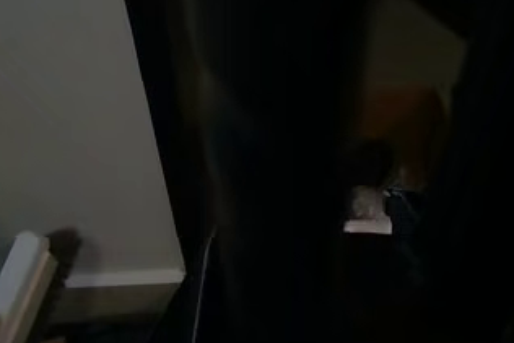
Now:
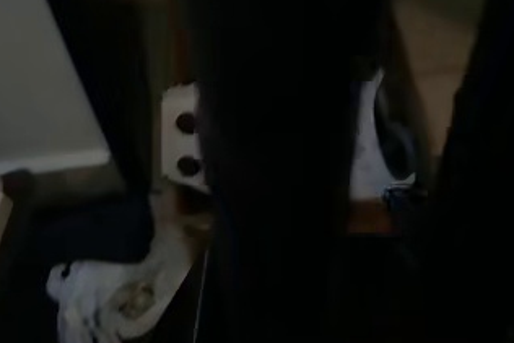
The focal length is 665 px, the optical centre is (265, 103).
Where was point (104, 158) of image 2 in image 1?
[178, 276]
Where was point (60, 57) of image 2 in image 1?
[153, 180]
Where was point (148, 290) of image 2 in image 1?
out of view
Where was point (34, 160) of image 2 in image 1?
[112, 273]
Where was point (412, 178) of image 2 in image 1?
hidden
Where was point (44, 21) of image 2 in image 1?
[144, 147]
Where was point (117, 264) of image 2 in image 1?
out of view
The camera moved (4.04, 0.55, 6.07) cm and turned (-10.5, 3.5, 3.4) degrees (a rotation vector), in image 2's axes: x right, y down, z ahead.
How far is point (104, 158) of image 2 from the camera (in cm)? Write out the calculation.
In image 1: (178, 276)
Lens distortion: small
Corrected for the turn = (178, 276) rotated by (10.5, -3.5, -3.4) degrees = (146, 157)
Shift in x = 146 - 104 = 42 px
Pixels from centre = 146 - 265 = -119 px
Depth = (focal length · move right - pixels from centre · move ahead) / shift = (665 · 4.04 - (-119) · 6.07) / 42 = (2686.6 - (-722.33)) / 42 = 3408.93 / 42 = 81.2 cm
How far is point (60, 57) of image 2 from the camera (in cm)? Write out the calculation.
In image 1: (153, 180)
Lens distortion: small
Corrected for the turn = (153, 180) rotated by (10.5, -3.5, -3.4) degrees = (113, 66)
Shift in x = 113 - 60 = 53 px
Pixels from centre = 113 - 265 = -152 px
Depth = (focal length · move right - pixels from centre · move ahead) / shift = (665 · 4.04 - (-152) · 6.07) / 53 = (2686.6 - (-922.64)) / 53 = 3609.24 / 53 = 68.1 cm
